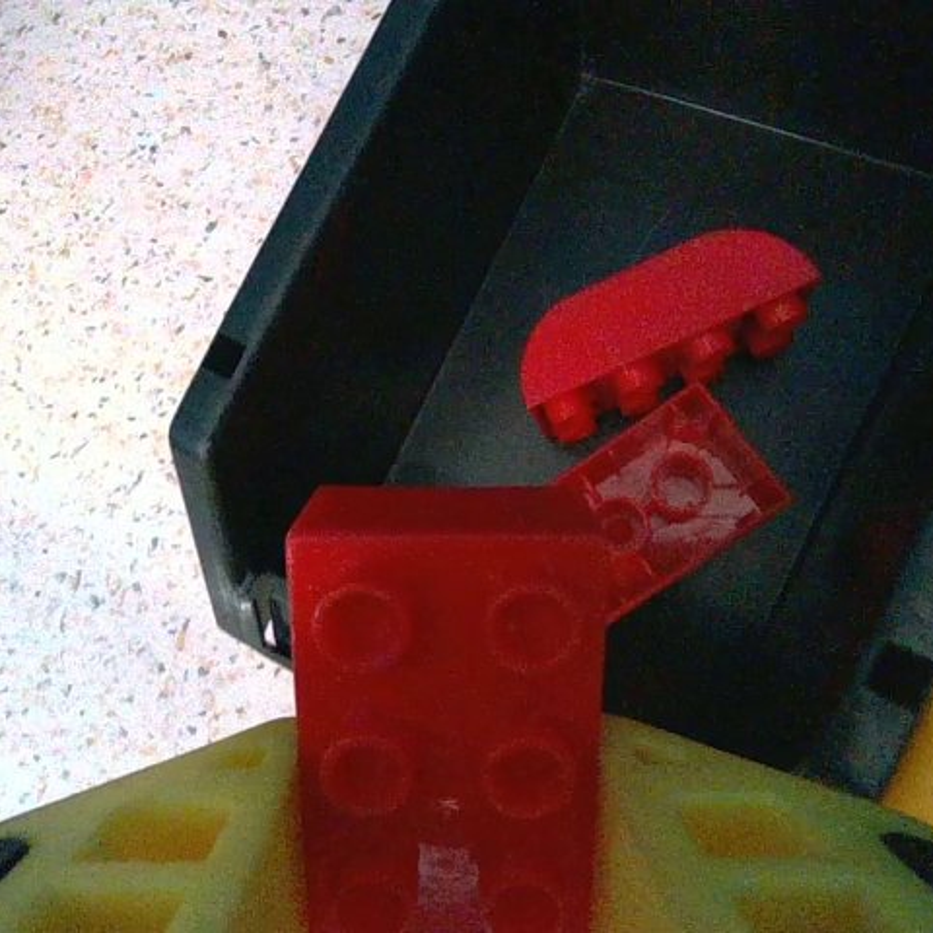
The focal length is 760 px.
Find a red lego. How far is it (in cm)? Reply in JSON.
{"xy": [669, 315], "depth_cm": 15.4}
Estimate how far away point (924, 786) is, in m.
0.094
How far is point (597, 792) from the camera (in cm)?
7.7
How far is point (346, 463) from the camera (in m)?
0.177
